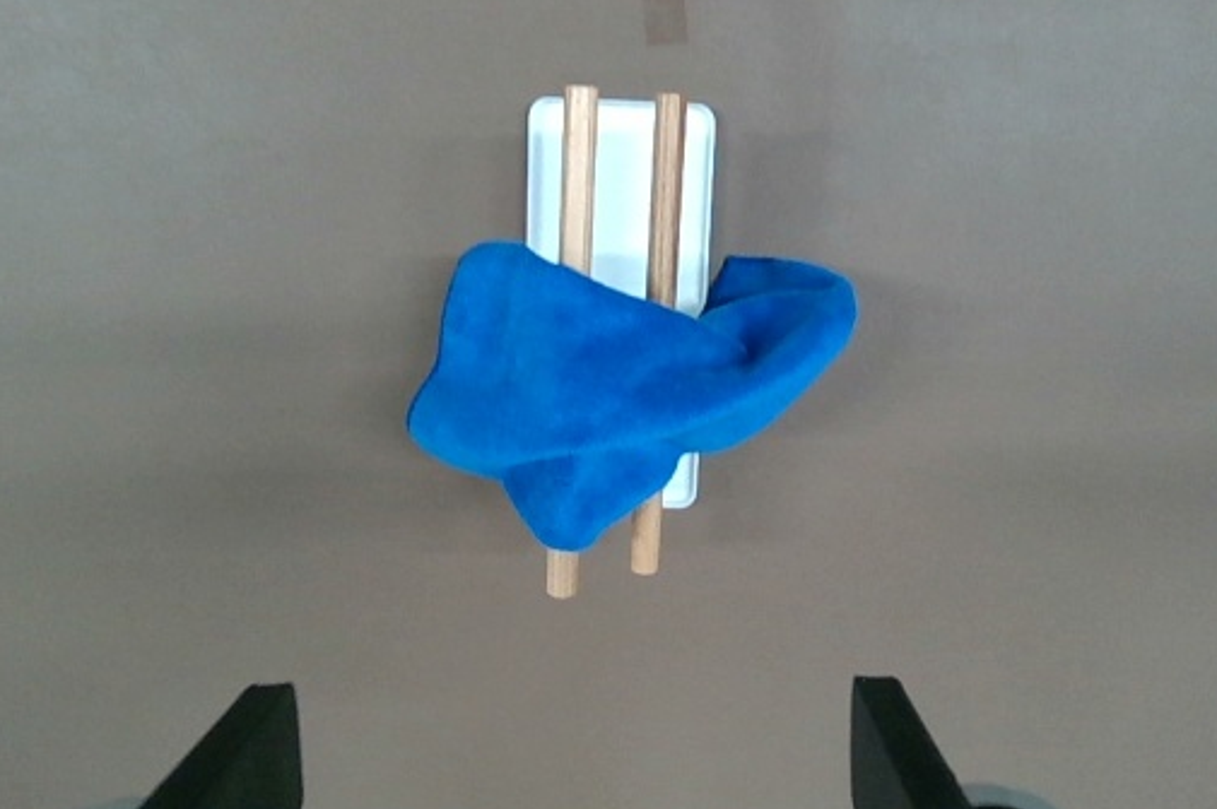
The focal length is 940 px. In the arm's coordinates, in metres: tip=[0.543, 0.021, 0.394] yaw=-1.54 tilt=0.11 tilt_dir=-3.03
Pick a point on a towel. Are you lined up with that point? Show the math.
Towel: at (569, 393)
Spot straight below the gripper: (610, 379)
Error right in the picture: about -0.018 m
Error up in the picture: about -0.005 m
Picture right, in the arm's axes = (cos(yaw), sin(yaw)) = (cos(-1.54), sin(-1.54)) = (0.031, -1.000)
Picture up, in the arm's axes = (-sin(yaw), cos(yaw)) = (1.000, 0.031)
Move = error right * picture right + error up * picture up = -0.018 * (0.031, -1.000) + (-0.005) * (1.000, 0.031) = (-0.006, 0.018) m
New position = tip + move = (0.543, 0.021) + (-0.006, 0.018) = (0.537, 0.039) m
Distance to move = sqrt((-0.006)^2 + 0.018^2) = 0.019 m
Lined up (within 0.02 m)? 0.019 < 0.02, so yes
